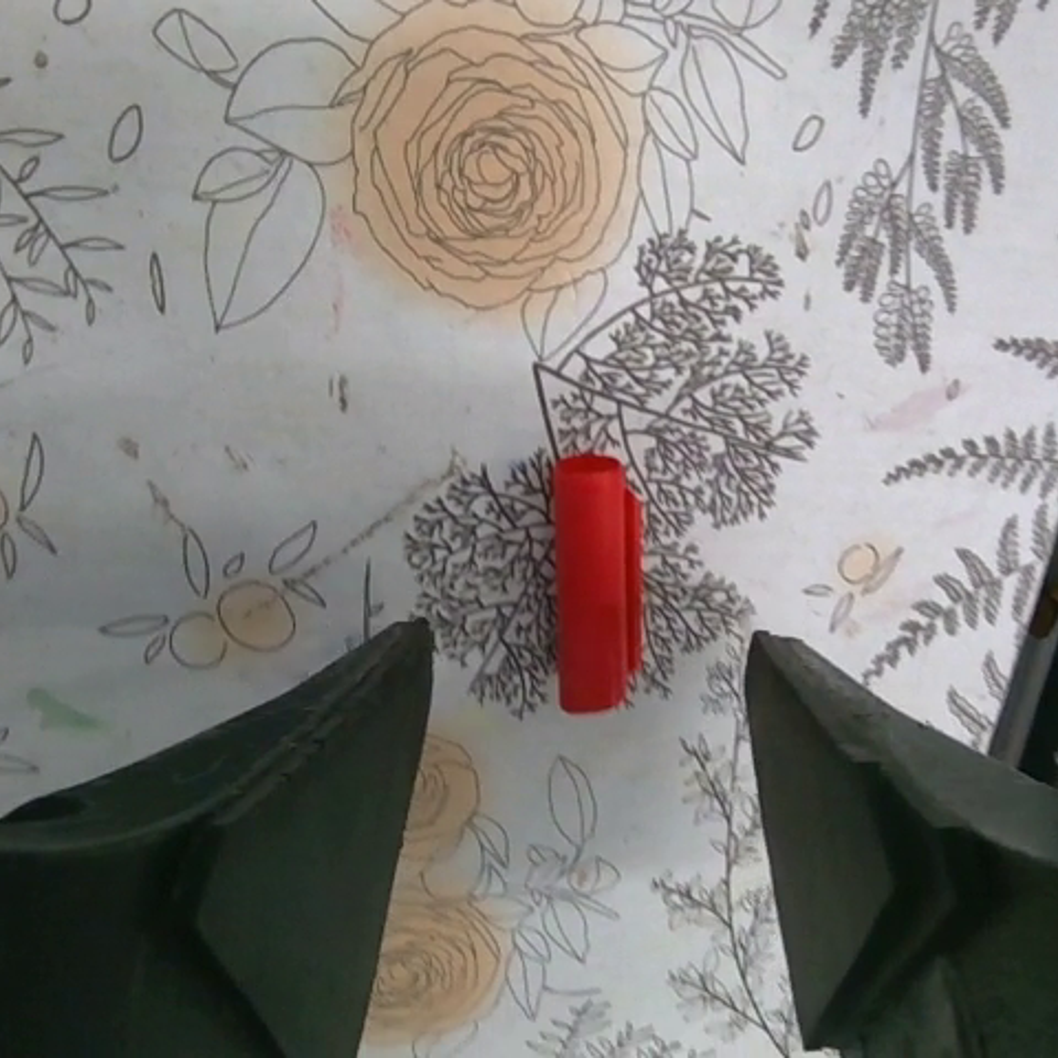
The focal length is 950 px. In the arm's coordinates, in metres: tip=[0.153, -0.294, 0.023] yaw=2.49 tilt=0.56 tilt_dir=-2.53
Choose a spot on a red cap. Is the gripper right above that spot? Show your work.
Red cap: at (594, 501)
Where the gripper would land: (576, 645)
Error right in the picture: about 0.003 m
Error up in the picture: about 0.025 m
Picture right, in the arm's axes = (cos(yaw), sin(yaw)) = (cos(2.49), sin(2.49)) = (-0.795, 0.606)
Picture up, in the arm's axes = (-sin(yaw), cos(yaw)) = (-0.606, -0.795)
Move = error right * picture right + error up * picture up = 0.003 * (-0.795, 0.606) + 0.025 * (-0.606, -0.795) = (-0.018, -0.018) m
Target = tip + move = (0.153, -0.294) + (-0.018, -0.018) = (0.135, -0.312) m
Length of the move = sqrt((-0.018)^2 + (-0.018)^2) = 0.025 m
Lined up (within 0.02 m)? 0.025 >= 0.02, so no
